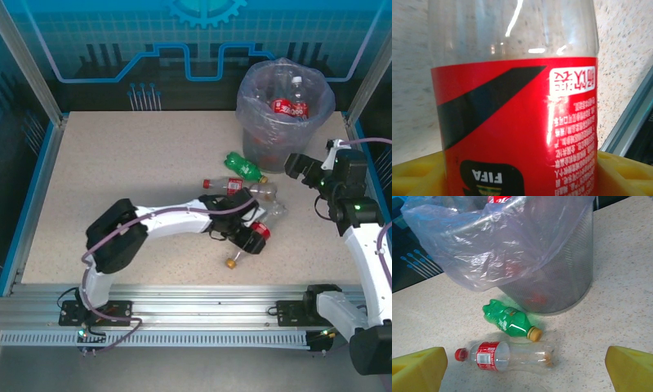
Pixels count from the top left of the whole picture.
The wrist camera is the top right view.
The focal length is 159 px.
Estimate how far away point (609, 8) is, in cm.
17.9
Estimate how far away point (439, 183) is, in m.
0.063
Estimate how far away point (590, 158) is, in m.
0.061
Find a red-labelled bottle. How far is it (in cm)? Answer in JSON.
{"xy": [514, 123], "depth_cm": 4.8}
